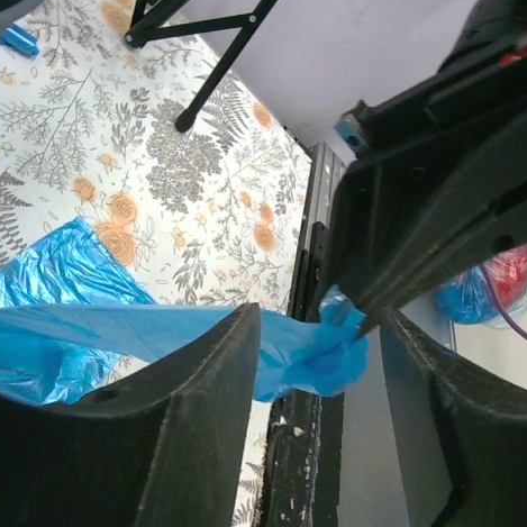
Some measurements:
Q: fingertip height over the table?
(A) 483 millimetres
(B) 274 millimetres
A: B
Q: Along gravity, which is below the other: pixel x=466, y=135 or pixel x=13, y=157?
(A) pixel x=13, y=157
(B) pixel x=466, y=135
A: A
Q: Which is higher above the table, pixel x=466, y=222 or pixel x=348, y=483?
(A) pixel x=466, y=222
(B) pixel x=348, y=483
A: A
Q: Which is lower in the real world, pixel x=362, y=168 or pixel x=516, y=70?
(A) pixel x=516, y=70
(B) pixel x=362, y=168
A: B
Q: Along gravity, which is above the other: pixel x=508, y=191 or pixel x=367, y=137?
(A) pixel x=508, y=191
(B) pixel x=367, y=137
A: A
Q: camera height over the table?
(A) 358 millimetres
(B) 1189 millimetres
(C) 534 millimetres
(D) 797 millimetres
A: A
